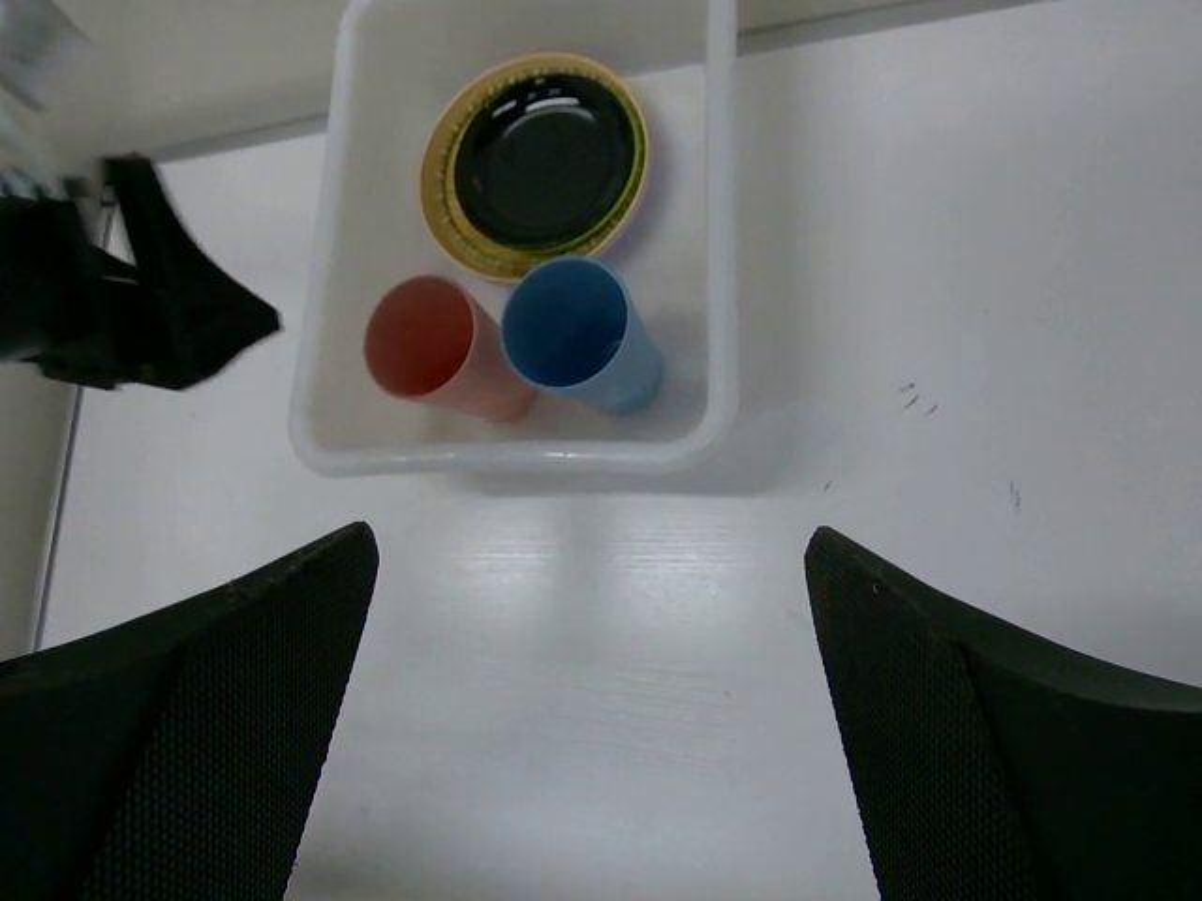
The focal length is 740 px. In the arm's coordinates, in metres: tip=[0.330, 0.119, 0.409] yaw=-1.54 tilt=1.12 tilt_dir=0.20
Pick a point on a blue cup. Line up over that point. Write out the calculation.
Blue cup: pixel (577, 342)
Spot straight below the gripper: (794, 588)
Offset right in the image ~ -0.137 m
Offset up in the image ~ 0.172 m
Image right, in the arm's axes = (cos(yaw), sin(yaw)) = (cos(-1.54), sin(-1.54)) = (0.031, -1.000)
Image up, in the arm's axes = (-sin(yaw), cos(yaw)) = (1.000, 0.031)
Move = offset right * image right + offset up * image up = -0.137 * (0.031, -1.000) + 0.172 * (1.000, 0.031) = (0.168, 0.142) m
New position = tip + move = (0.330, 0.119) + (0.168, 0.142) = (0.498, 0.261) m
Distance to move = sqrt(0.168**2 + 0.142**2) = 0.220 m
Lined up to begin with (within 0.02 m)? 0.220 >= 0.02, so no
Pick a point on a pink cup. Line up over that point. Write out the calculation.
Pink cup: pixel (432, 346)
Spot straight below the gripper: (794, 588)
Offset right in the image ~ -0.240 m
Offset up in the image ~ 0.172 m
Image right, in the arm's axes = (cos(yaw), sin(yaw)) = (cos(-1.54), sin(-1.54)) = (0.031, -1.000)
Image up, in the arm's axes = (-sin(yaw), cos(yaw)) = (1.000, 0.031)
Move = offset right * image right + offset up * image up = -0.240 * (0.031, -1.000) + 0.172 * (1.000, 0.031) = (0.165, 0.245) m
New position = tip + move = (0.330, 0.119) + (0.165, 0.245) = (0.495, 0.364) m
Distance to move = sqrt(0.165**2 + 0.245**2) = 0.295 m
Lined up to begin with (within 0.02 m)? 0.295 >= 0.02, so no
